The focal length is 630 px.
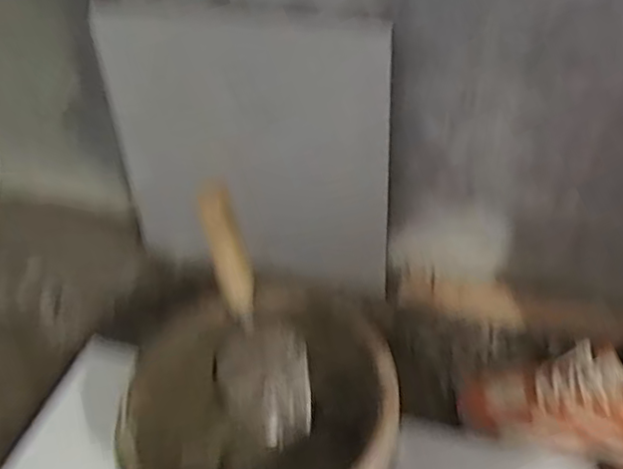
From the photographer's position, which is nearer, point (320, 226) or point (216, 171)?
point (216, 171)

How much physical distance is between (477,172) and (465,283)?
0.570 feet

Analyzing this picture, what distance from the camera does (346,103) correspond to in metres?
0.745

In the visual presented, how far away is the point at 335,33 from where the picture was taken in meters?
0.717

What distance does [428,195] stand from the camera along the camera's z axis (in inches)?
32.30

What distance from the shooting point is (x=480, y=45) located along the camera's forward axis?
27.16 inches

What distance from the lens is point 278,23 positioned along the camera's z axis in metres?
0.724

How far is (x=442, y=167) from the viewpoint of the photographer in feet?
2.600

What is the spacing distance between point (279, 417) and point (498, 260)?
0.382 m

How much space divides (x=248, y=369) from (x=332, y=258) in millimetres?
226

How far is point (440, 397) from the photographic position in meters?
0.849

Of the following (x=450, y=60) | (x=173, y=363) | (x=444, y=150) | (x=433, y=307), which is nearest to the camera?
(x=173, y=363)

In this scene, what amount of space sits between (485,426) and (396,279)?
0.237m

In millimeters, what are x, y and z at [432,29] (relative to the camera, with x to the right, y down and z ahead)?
(134, -227, 688)

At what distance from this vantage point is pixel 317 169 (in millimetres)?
784

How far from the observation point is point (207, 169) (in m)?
0.737

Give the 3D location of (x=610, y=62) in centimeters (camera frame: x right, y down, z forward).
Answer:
(32.4, -18.6, 66.3)

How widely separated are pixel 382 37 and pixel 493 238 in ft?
1.013

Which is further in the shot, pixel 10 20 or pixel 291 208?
pixel 10 20

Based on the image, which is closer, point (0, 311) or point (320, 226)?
point (320, 226)

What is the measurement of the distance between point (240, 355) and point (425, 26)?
40.9 cm

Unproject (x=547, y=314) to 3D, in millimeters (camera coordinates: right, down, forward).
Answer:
(324, 110, 861)

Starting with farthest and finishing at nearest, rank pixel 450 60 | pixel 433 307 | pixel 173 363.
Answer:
pixel 433 307 > pixel 450 60 > pixel 173 363
